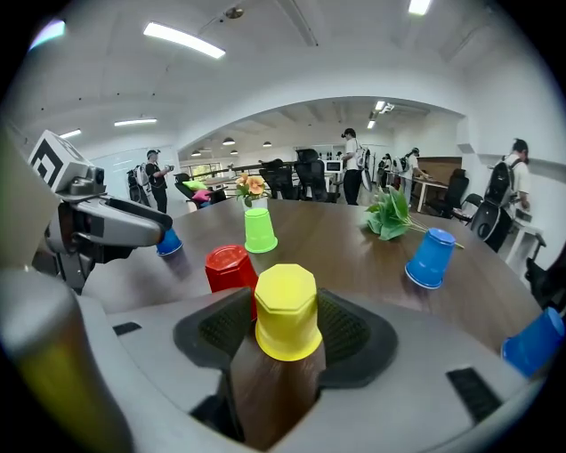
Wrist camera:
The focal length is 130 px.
(1) Find the yellow cup and give the pixel.
Solution: [287, 311]
